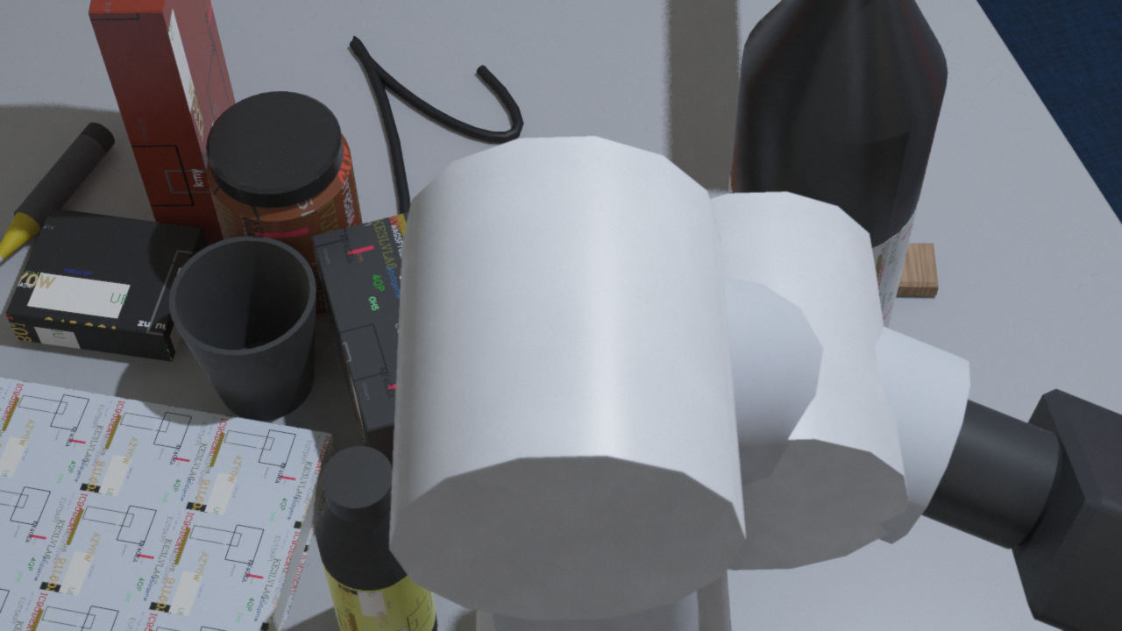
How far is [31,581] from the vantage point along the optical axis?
86.3 cm

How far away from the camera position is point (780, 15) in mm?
749

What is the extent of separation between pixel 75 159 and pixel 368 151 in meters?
0.167

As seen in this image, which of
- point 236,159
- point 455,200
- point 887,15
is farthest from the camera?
point 236,159

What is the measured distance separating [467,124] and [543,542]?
56.9 centimetres

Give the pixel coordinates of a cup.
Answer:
[250, 314]

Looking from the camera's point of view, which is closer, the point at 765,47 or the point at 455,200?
the point at 455,200

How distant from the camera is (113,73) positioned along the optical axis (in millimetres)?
894

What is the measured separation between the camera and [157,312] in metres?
0.951

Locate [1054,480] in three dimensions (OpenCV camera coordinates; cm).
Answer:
(18.7, 6.3, 67.8)

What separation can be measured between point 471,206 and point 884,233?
323mm

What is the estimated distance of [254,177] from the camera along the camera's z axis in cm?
89.3

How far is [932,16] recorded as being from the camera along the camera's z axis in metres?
1.104

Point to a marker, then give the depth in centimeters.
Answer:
[57, 186], 101.4 centimeters

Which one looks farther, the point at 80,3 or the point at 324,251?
the point at 80,3

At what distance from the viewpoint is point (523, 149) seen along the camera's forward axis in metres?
0.534

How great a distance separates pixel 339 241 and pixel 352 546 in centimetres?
20.1

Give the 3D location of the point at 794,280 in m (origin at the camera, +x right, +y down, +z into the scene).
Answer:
(0.087, -0.013, 0.664)

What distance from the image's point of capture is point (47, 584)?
862mm
